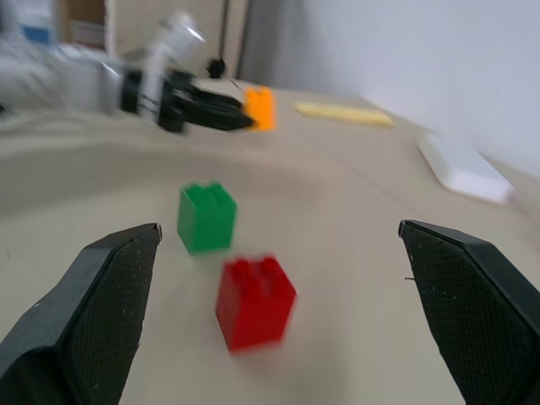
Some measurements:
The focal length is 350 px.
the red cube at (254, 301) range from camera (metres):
0.17
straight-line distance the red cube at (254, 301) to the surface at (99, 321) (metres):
0.11
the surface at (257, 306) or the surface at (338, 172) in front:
surface at (257, 306)
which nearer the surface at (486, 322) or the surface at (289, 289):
surface at (486, 322)
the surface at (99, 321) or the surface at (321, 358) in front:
surface at (99, 321)
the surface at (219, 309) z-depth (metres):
0.20
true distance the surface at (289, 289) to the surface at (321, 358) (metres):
0.05
